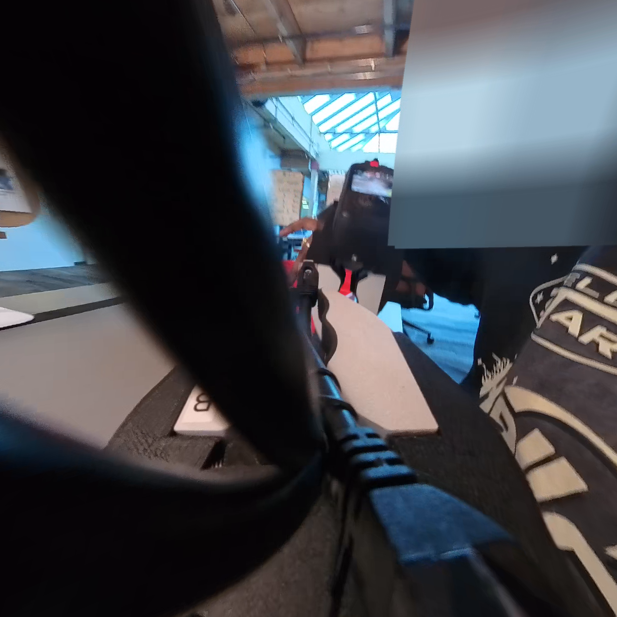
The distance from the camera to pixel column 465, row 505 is 4.7 cm.
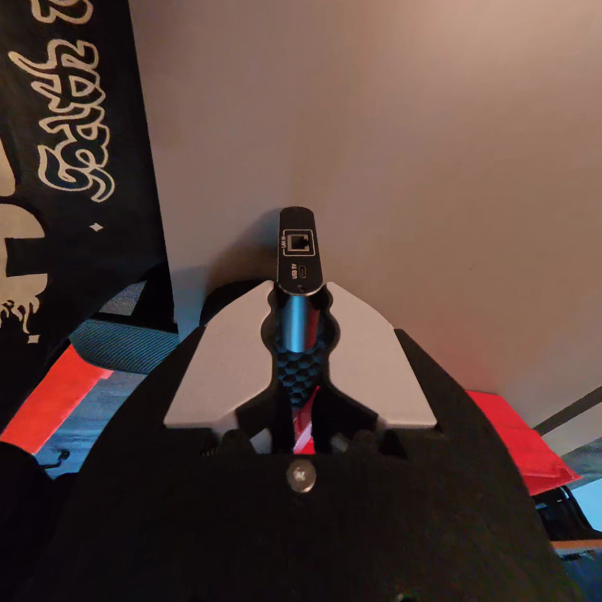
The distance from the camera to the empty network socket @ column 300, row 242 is 14.1 cm.
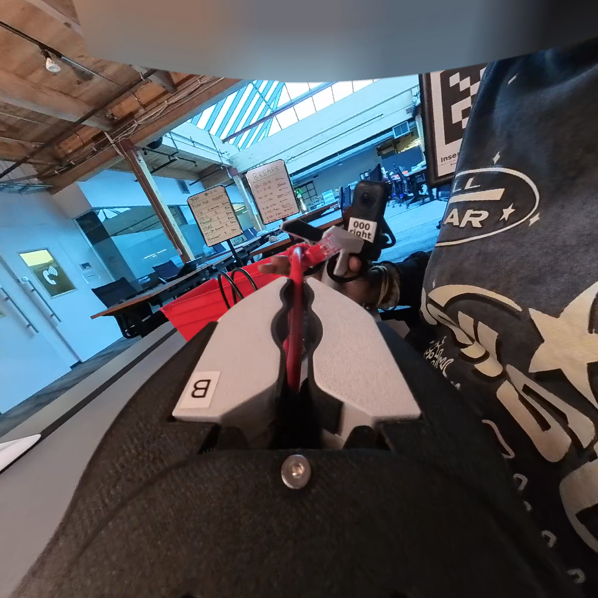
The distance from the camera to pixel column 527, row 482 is 13.1 cm.
